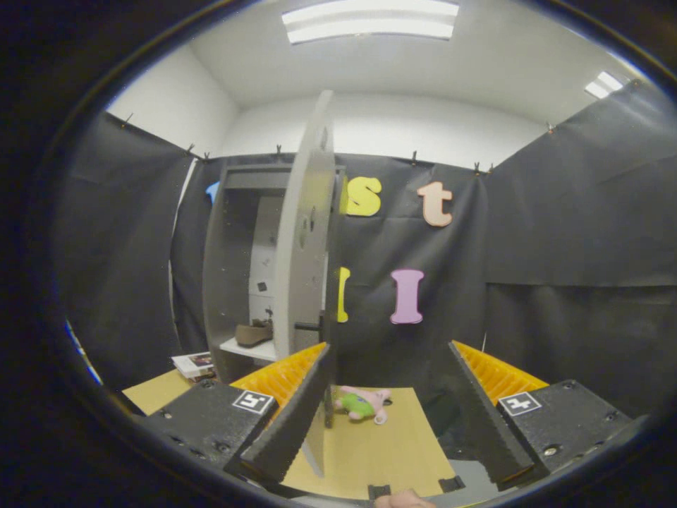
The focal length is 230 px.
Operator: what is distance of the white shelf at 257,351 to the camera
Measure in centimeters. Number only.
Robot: 63.6
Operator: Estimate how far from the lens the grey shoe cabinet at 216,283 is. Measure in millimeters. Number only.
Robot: 660
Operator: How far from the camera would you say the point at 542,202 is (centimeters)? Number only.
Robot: 59.3
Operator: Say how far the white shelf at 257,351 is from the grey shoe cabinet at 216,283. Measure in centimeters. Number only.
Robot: 27.9
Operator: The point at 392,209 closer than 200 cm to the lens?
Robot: Yes
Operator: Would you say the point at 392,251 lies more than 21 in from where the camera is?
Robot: Yes
